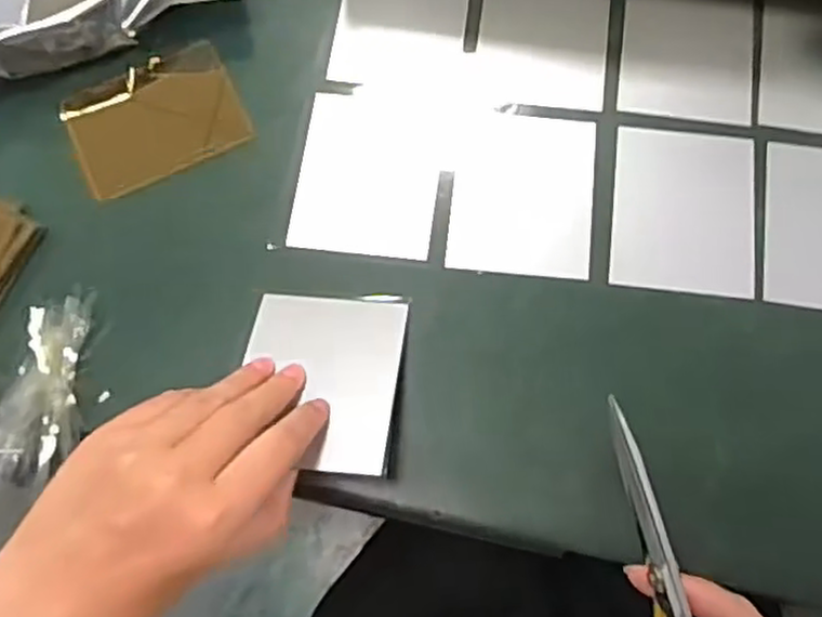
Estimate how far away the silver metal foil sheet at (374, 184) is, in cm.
45.2
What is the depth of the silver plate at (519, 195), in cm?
44.8
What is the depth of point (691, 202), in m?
0.443
